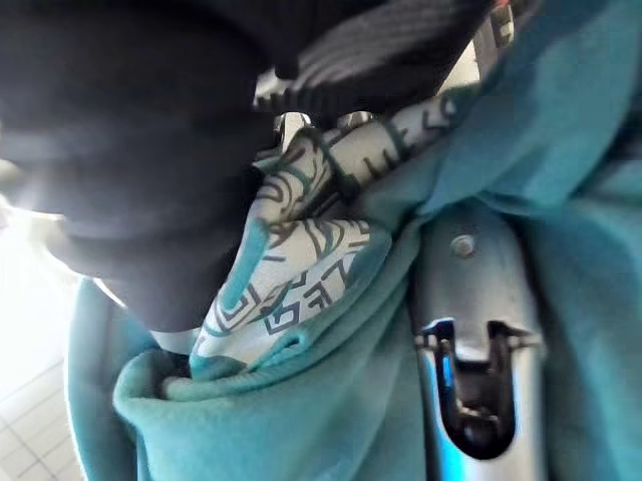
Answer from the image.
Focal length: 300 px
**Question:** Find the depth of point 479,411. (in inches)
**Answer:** 2.5 inches

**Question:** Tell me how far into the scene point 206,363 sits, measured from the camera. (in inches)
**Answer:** 2.4 inches

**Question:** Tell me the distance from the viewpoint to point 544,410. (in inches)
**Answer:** 2.5 inches

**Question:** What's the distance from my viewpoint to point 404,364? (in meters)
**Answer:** 0.066 meters

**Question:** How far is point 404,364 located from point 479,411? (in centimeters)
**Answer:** 1.7 centimeters

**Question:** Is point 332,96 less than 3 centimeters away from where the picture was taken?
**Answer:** Nope

